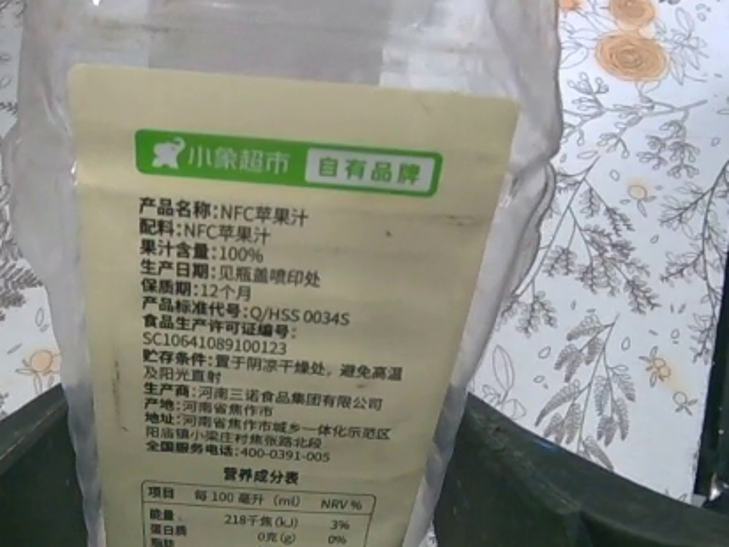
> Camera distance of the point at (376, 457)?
~10.4 cm
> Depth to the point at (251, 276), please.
~8.8 cm
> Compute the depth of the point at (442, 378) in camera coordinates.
~9.9 cm
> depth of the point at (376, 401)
~9.9 cm
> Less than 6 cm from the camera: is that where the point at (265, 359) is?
No
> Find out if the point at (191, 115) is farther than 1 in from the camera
Yes
